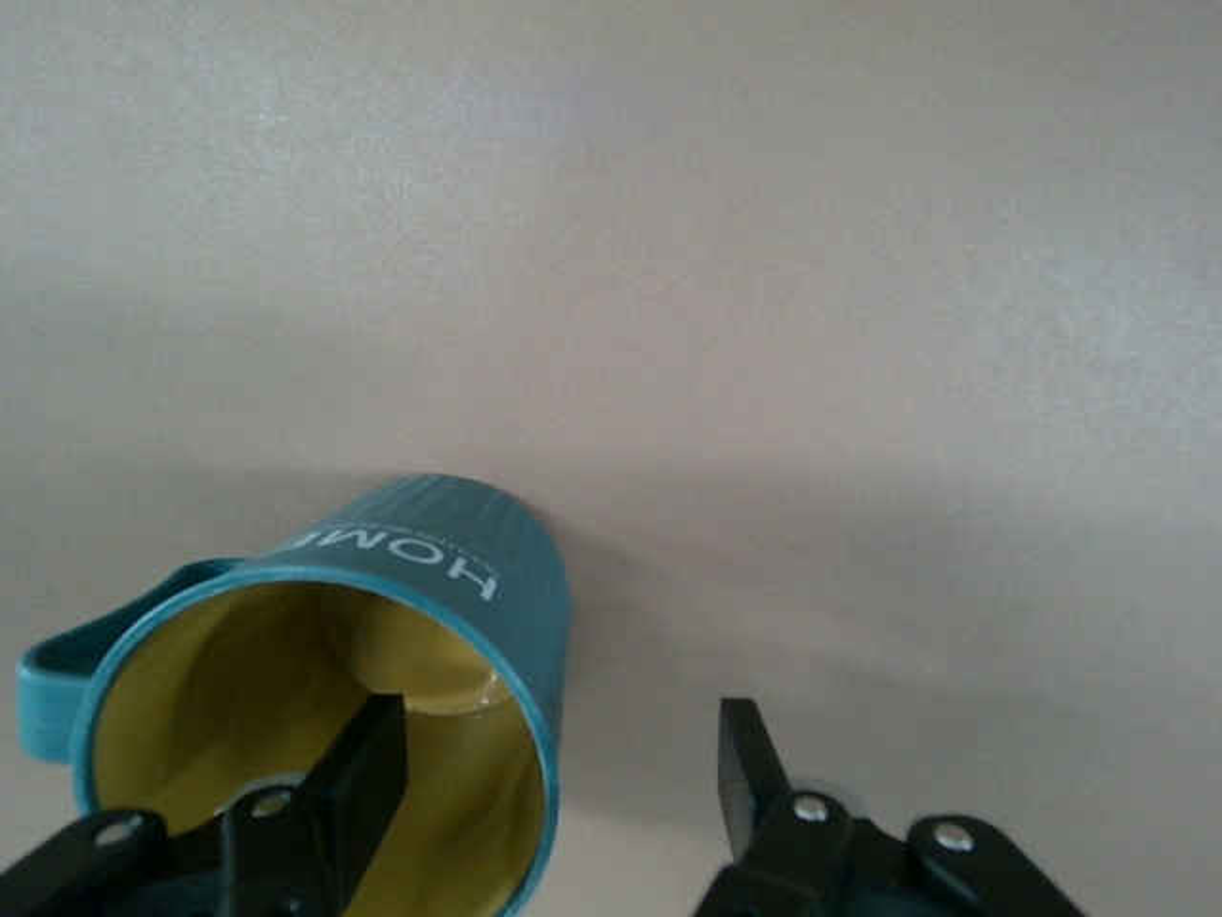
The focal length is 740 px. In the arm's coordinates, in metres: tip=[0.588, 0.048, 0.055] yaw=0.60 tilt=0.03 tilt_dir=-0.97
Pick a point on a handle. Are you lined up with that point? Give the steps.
Handle: at (58, 667)
Spot straight below the gripper: (567, 730)
Error right in the picture: about -0.097 m
Error up in the picture: about 0.024 m
Picture right, in the arm's axes = (cos(yaw), sin(yaw)) = (cos(0.60), sin(0.60)) = (0.825, 0.565)
Picture up, in the arm's axes = (-sin(yaw), cos(yaw)) = (-0.565, 0.825)
Move = error right * picture right + error up * picture up = -0.097 * (0.825, 0.565) + 0.024 * (-0.565, 0.825) = (-0.094, -0.035) m
Target = tip + move = (0.588, 0.048) + (-0.094, -0.035) = (0.494, 0.013) m
Length of the move = sqrt((-0.094)^2 + (-0.035)^2) = 0.100 m
Lined up (within 0.02 m)? 0.100 >= 0.02, so no
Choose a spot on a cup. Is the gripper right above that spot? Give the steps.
Cup: at (210, 688)
Spot straight below the gripper: (567, 730)
Error right in the picture: about -0.080 m
Error up in the picture: about 0.011 m
Picture right, in the arm's axes = (cos(yaw), sin(yaw)) = (cos(0.60), sin(0.60)) = (0.825, 0.565)
Picture up, in the arm's axes = (-sin(yaw), cos(yaw)) = (-0.565, 0.825)
Move = error right * picture right + error up * picture up = -0.080 * (0.825, 0.565) + 0.011 * (-0.565, 0.825) = (-0.072, -0.036) m
Target = tip + move = (0.588, 0.048) + (-0.072, -0.036) = (0.516, 0.012) m
Length of the move = sqrt((-0.072)^2 + (-0.036)^2) = 0.080 m
Lined up (within 0.02 m)? 0.080 >= 0.02, so no
